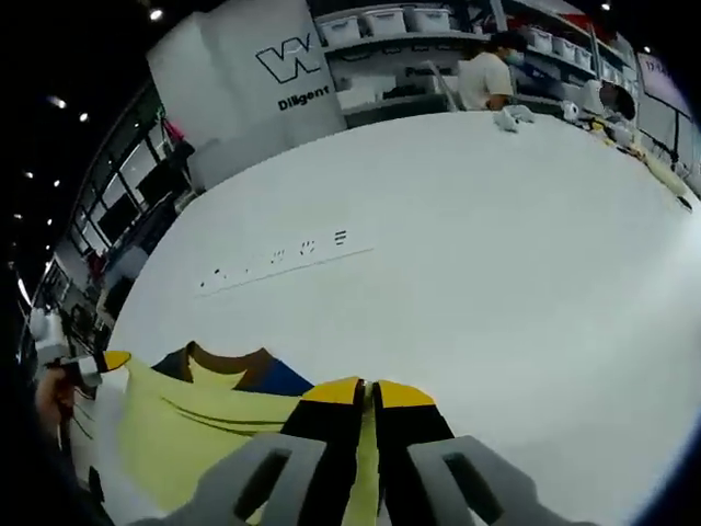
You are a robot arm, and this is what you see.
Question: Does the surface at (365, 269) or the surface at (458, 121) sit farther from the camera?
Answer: The surface at (458, 121)

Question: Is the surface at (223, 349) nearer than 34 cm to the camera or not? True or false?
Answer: True

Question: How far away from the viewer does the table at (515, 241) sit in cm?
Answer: About 20.0 cm

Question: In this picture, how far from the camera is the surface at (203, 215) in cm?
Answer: About 53.8 cm

